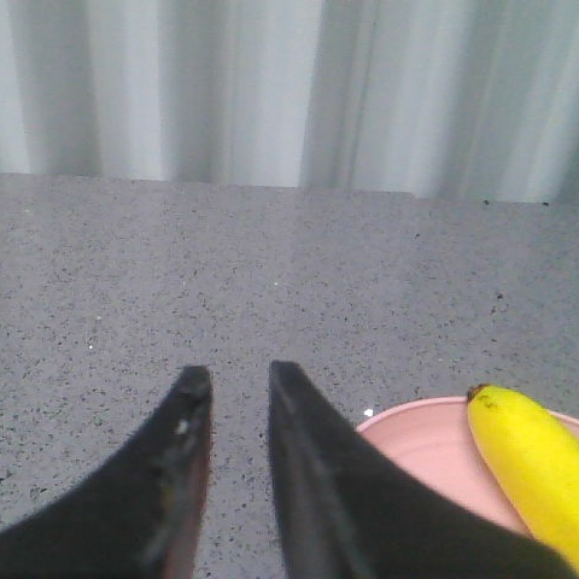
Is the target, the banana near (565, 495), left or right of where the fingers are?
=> Right.
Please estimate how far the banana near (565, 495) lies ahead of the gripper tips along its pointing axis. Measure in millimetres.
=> Roughly 104 mm.
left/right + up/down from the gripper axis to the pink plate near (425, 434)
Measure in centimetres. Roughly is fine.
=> 10 cm to the right, then 13 cm down.
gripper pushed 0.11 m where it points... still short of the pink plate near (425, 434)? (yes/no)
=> Yes.
